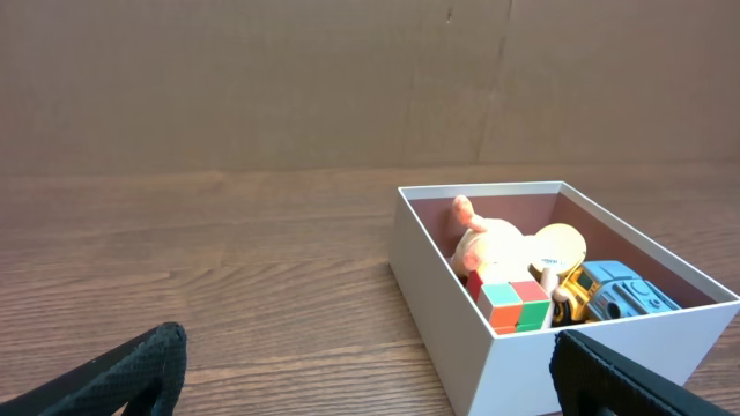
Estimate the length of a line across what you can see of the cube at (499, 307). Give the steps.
Physical size ~ 3.3 cm
Opposite edges: (498, 285), (501, 327)
Apparent size = sqrt((501 - 498)**2 + (327 - 285)**2) = 42 px
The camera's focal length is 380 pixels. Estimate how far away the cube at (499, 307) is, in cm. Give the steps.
Distance = focal length * physical size / apparent size = 380 * 3.3 / 42 = 29.9 cm
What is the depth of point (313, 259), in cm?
40.4
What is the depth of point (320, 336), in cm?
31.3
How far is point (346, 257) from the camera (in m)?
0.413
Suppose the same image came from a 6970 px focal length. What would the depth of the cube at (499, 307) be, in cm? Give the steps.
Distance = focal length * physical size / apparent size = 6970 * 3.3 / 42 = 547.6 cm
